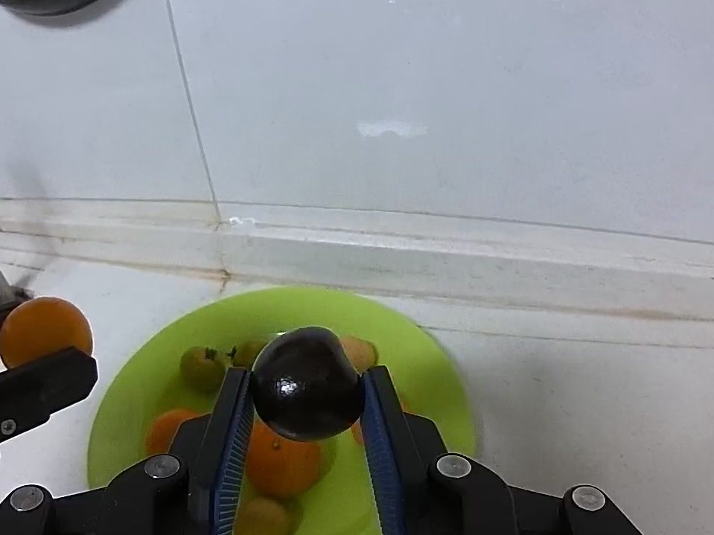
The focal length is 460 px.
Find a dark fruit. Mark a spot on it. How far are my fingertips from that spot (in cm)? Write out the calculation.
Where the fingertips would meet: at (309, 381), depth ≈ 12.9 cm
Dark fruit: at (307, 385), depth ≈ 10.4 cm
Ahead = object depth - fingertip depth = 10.4 - 12.9 = -2.5 cm
Right of the fingertips ≈ -0.1 cm
Down from the fingertips ≈ -0.6 cm
Straight-line distance = √(ahead² + right² + down²) = √((-2.5)² + (-0.1)² + (-0.6)²) = 2.6 cm
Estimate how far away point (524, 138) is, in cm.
24.5
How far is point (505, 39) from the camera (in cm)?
21.2
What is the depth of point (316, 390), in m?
0.103
